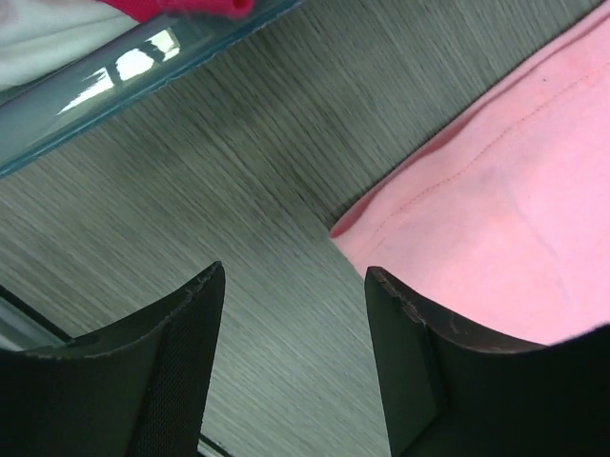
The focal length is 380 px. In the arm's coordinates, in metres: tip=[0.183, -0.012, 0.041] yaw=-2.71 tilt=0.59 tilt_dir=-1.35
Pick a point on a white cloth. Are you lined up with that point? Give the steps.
White cloth: at (45, 33)
Going straight down, the gripper lands at: (288, 249)
Error right in the image ≈ -0.077 m
Error up in the image ≈ 0.085 m
Image right, in the arm's axes = (cos(yaw), sin(yaw)) = (cos(-2.71), sin(-2.71)) = (-0.908, -0.418)
Image up, in the arm's axes = (-sin(yaw), cos(yaw)) = (0.418, -0.908)
Move = error right * image right + error up * image up = -0.077 * (-0.908, -0.418) + 0.085 * (0.418, -0.908) = (0.105, -0.045) m
Target = tip + move = (0.183, -0.012) + (0.105, -0.045) = (0.288, -0.057) m
Distance to move = sqrt(0.105^2 + (-0.045)^2) = 0.114 m
Lined up (within 0.02 m)? 0.114 >= 0.02, so no
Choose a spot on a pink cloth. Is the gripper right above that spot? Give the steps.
Pink cloth: at (490, 221)
Going straight down, the gripper lands at: (288, 249)
Error right in the image ≈ 0.101 m
Error up in the image ≈ 0.012 m
Image right, in the arm's axes = (cos(yaw), sin(yaw)) = (cos(-2.71), sin(-2.71)) = (-0.908, -0.418)
Image up, in the arm's axes = (-sin(yaw), cos(yaw)) = (0.418, -0.908)
Move = error right * image right + error up * image up = 0.101 * (-0.908, -0.418) + 0.012 * (0.418, -0.908) = (-0.087, -0.053) m
Target = tip + move = (0.183, -0.012) + (-0.087, -0.053) = (0.096, -0.065) m
Distance to move = sqrt((-0.087)^2 + (-0.053)^2) = 0.102 m
Lined up (within 0.02 m)? 0.102 >= 0.02, so no
